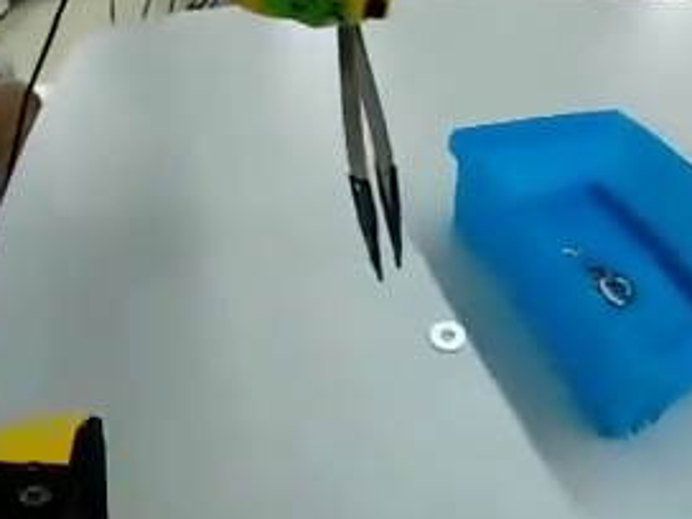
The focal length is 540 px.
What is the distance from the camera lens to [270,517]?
0.17 meters

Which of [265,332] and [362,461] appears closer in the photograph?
[362,461]

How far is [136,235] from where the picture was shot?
0.28 metres

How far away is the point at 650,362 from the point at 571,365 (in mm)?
51

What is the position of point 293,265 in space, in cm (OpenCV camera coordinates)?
(-2.6, 0.3, 26.8)

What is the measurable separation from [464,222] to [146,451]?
0.19 meters

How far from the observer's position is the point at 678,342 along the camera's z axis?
0.22 metres

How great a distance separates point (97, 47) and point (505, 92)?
434 millimetres

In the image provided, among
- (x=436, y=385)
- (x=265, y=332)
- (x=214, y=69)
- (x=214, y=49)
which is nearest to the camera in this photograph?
(x=436, y=385)

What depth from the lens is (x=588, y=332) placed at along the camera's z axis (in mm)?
186

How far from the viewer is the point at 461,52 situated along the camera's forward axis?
0.48 metres

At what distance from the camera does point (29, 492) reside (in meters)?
0.08

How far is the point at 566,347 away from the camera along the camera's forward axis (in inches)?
8.09

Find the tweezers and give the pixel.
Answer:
(370, 148)

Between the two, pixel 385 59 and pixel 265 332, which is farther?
pixel 385 59

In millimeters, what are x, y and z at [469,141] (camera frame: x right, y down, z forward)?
(62, -60, 262)

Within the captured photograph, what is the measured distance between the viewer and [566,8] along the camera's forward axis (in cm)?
62.7

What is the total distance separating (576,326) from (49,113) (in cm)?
42.7
